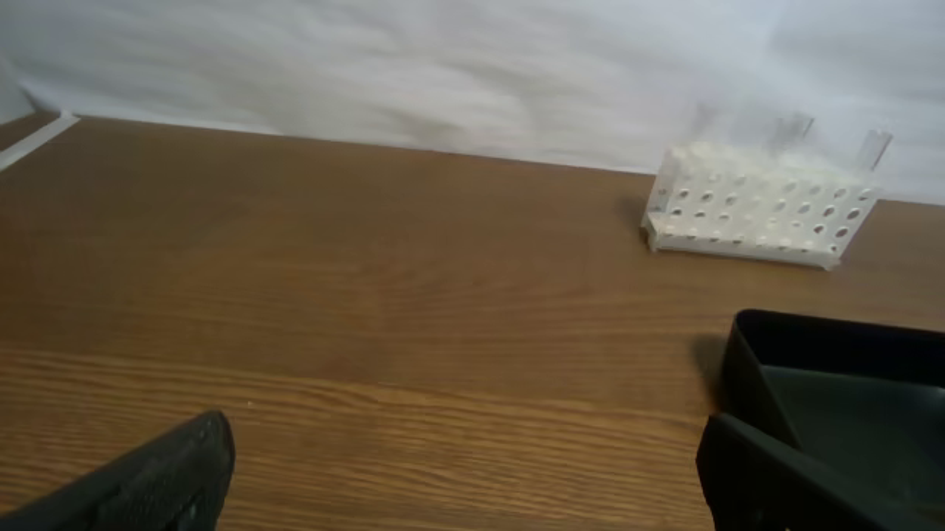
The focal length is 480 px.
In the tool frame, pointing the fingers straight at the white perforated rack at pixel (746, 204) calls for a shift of 24.3cm to the right and 6.3cm down.
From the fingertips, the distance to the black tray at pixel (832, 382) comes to 34.5cm.
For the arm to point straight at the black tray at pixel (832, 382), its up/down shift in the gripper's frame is 14.1cm down.
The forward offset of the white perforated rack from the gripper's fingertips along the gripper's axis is 34.2cm.
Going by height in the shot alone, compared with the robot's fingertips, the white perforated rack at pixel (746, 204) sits higher.
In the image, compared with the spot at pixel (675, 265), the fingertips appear lower.
